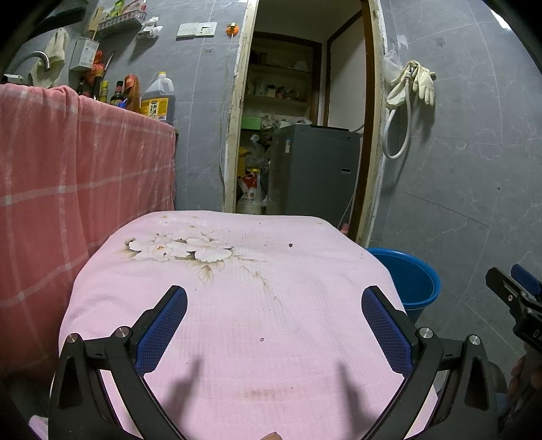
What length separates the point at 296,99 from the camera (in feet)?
6.177

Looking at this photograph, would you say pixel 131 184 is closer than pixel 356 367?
No

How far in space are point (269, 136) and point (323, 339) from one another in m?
1.712

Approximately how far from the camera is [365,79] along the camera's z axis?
1.110 metres

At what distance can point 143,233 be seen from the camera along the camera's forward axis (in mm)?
316

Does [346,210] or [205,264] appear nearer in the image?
[205,264]

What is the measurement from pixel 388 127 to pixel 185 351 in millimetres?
987

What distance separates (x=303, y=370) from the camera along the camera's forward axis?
12.7 centimetres

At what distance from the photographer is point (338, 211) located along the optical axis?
1.395 m

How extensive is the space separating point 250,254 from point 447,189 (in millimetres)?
847

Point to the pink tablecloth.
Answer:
(236,304)

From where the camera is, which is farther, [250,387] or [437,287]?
[437,287]

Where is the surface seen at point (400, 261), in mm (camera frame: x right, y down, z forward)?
(380, 98, 527)

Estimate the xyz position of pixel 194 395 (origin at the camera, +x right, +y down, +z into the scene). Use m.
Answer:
(-0.053, 0.114, 0.099)

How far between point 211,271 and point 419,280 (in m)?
0.540

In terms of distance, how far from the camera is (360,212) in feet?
3.481

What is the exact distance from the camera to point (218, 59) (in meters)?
0.635

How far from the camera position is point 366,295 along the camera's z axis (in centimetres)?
10.4
